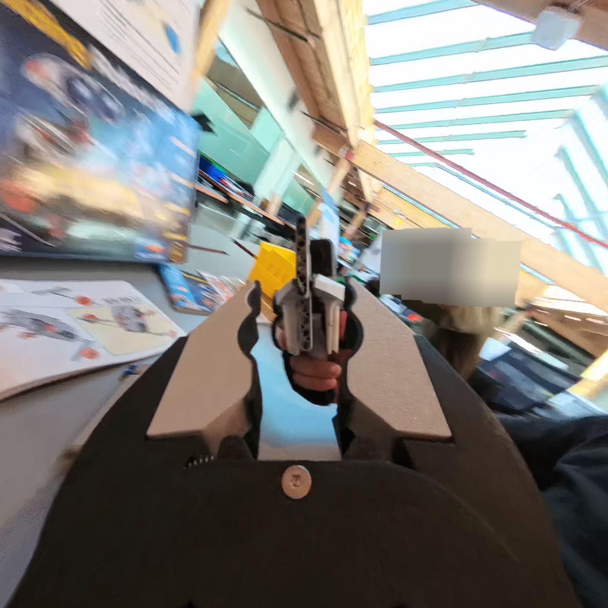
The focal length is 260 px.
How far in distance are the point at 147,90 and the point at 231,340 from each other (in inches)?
15.44

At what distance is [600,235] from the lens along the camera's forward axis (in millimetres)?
4966

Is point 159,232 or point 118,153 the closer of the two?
point 118,153

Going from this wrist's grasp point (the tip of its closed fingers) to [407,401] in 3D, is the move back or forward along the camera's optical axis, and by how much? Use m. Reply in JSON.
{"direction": "back", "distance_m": 0.083}

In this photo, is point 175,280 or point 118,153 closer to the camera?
point 118,153

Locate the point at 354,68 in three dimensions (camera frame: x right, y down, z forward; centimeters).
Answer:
(89.5, -419.1, 454.7)

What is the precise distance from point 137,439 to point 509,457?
0.283ft

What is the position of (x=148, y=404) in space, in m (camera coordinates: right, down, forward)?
(-0.042, 0.027, 0.069)

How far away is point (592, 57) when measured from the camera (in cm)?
338.5

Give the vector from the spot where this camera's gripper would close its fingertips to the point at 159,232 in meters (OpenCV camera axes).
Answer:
(-0.212, -0.090, 0.222)

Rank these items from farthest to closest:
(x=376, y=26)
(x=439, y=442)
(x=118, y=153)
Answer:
(x=376, y=26) > (x=118, y=153) > (x=439, y=442)

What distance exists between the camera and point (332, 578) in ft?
0.129

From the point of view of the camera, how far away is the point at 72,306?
0.250m

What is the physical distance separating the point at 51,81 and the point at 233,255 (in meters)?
0.536

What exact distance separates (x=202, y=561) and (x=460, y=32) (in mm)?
6060

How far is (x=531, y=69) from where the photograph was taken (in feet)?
12.751

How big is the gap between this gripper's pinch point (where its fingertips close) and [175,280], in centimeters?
32.8

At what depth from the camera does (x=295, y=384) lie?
26.0 centimetres

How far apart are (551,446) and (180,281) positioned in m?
0.557

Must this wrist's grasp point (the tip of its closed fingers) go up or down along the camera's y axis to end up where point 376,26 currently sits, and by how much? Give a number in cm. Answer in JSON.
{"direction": "up", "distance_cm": 470.1}

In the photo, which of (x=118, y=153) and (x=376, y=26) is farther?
(x=376, y=26)

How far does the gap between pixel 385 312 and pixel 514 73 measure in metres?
6.342

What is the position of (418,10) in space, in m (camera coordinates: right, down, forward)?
(1.712, -4.375, 3.803)

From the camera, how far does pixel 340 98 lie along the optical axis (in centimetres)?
478.6

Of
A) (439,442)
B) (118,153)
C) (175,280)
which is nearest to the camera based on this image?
(439,442)

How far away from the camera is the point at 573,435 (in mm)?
303

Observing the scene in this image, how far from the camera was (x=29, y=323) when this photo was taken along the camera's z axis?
203 mm
